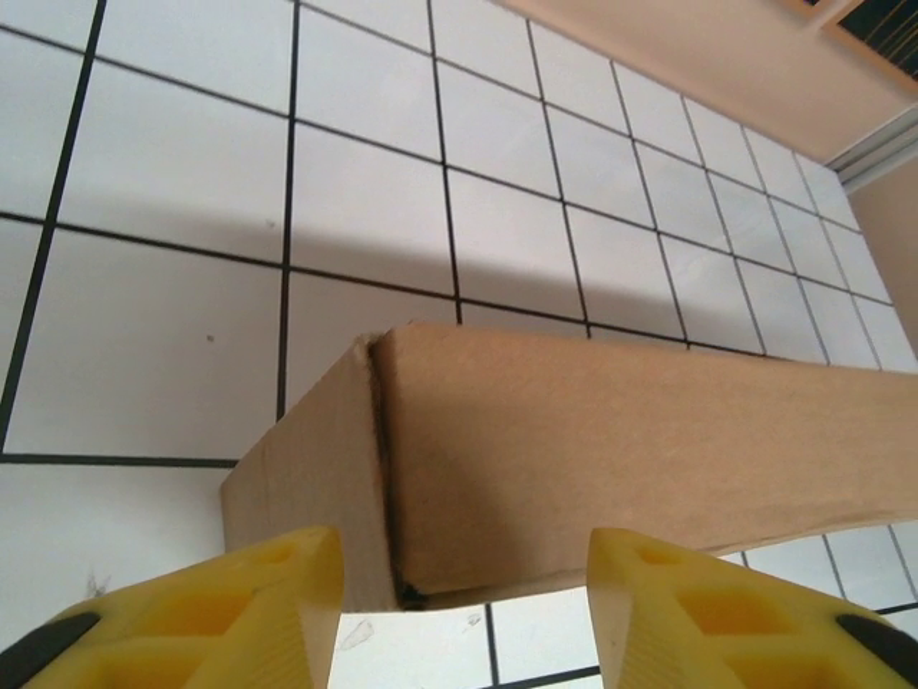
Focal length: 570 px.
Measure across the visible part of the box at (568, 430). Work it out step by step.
True size: about 4.9 cm
Edge pixels: (564, 338), (577, 583)
Size in pixels = sqrt((577 - 564)^2 + (583 - 338)^2) = 245 px
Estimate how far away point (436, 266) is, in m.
0.335
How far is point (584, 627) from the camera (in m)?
0.289
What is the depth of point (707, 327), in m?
0.449
